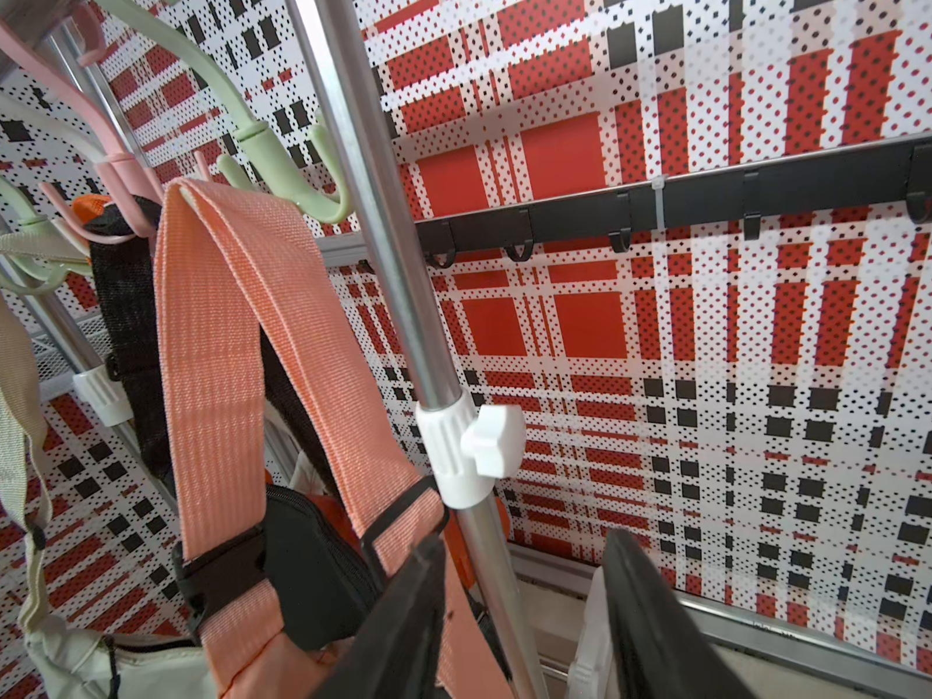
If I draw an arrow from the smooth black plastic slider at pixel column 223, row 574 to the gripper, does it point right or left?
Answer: right
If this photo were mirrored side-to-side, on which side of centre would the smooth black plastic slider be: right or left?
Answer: right
